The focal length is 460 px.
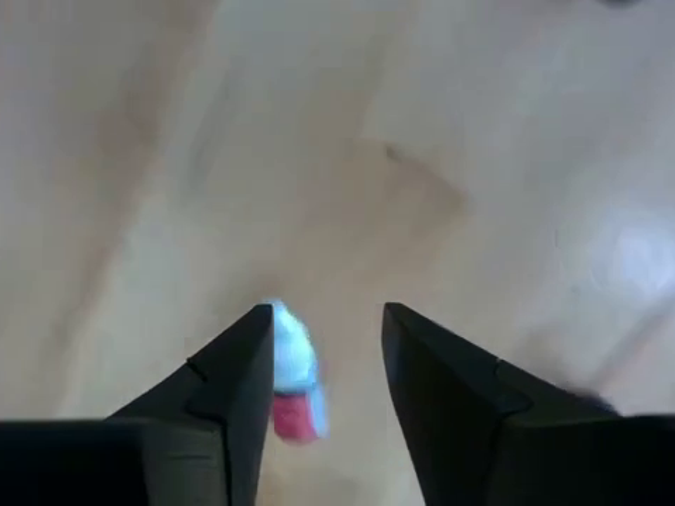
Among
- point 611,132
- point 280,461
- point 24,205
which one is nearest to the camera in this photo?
point 24,205

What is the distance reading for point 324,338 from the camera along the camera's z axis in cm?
15.5

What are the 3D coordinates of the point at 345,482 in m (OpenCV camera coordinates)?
(0.003, 0.095, 0.190)

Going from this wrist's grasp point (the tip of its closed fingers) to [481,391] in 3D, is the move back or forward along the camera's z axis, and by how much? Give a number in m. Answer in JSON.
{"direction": "back", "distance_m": 0.043}

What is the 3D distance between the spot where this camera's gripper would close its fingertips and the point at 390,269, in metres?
0.04

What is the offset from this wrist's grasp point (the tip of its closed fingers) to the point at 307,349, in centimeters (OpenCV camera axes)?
(-1.0, 1.3, 4.1)

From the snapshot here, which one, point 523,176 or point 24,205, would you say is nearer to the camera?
point 24,205

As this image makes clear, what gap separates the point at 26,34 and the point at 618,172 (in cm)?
16.8

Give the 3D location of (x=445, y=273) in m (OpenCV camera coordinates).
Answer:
(0.034, 0.007, 0.153)

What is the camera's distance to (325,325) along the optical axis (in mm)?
153

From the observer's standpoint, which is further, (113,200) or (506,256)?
(506,256)

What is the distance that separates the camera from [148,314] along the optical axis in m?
0.14

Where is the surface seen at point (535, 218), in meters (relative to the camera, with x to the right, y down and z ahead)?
(0.062, -0.011, 0.151)

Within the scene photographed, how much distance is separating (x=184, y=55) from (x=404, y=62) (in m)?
0.06

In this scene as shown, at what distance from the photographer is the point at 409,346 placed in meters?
0.09

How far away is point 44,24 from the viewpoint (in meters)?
0.10

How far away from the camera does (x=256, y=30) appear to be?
110 millimetres

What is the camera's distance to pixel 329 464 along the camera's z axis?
18.3 cm

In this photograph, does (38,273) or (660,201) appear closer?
(38,273)

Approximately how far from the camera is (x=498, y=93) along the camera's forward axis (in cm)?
13.0

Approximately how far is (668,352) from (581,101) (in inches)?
4.48

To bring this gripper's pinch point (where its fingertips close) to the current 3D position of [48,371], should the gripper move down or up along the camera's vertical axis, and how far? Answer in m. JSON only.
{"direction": "down", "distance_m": 0.020}

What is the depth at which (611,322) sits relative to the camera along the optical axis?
0.18 metres

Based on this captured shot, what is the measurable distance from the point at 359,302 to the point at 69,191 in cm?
9.2

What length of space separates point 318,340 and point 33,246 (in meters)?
0.09

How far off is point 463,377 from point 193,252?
0.09 m

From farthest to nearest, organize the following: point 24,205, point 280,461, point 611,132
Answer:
point 280,461, point 611,132, point 24,205
